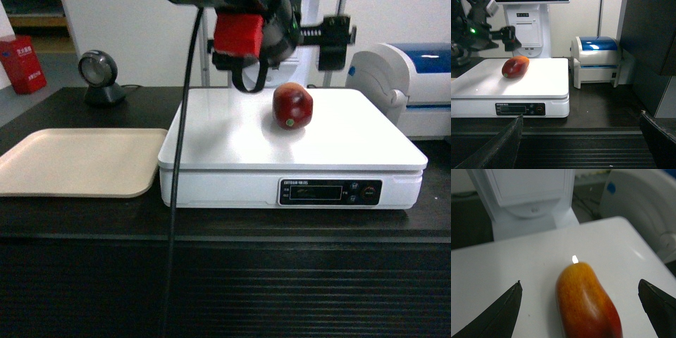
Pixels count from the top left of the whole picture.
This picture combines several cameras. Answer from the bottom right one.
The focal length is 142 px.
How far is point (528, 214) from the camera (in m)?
0.296
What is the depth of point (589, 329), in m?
0.127
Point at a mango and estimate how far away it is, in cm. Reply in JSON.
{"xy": [588, 306], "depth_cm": 13.5}
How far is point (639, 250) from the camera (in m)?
0.252
